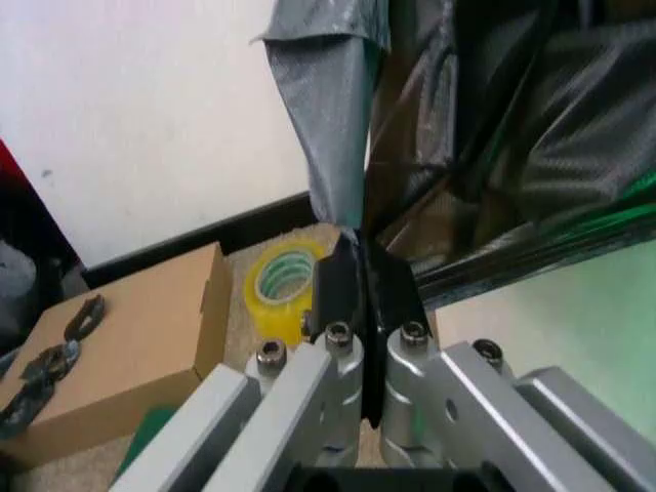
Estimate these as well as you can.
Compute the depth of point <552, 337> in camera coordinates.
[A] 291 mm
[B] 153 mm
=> A
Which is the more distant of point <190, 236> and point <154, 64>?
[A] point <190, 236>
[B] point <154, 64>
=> A
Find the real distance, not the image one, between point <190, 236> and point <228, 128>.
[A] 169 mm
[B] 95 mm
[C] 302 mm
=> A
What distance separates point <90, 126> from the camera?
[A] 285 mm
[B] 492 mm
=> B
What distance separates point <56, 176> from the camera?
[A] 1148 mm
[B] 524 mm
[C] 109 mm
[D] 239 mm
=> B
